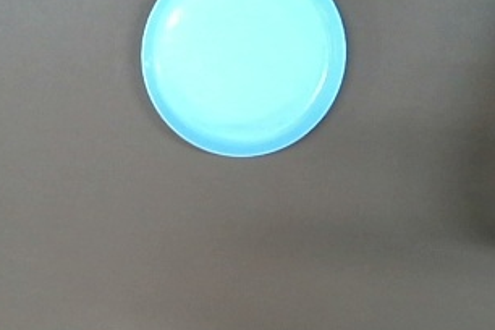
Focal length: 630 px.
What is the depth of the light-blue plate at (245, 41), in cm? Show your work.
Actual size ≈ 18.5 cm
Edges: (143, 53), (345, 53)
Size in the image = 345 - 143 = 202 px
Distance from the camera = focal length × actual size / size in the image = 630 × 18.5 / 202 = 57.7 cm
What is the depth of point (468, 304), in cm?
62.4
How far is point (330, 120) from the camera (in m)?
0.599
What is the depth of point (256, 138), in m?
0.597
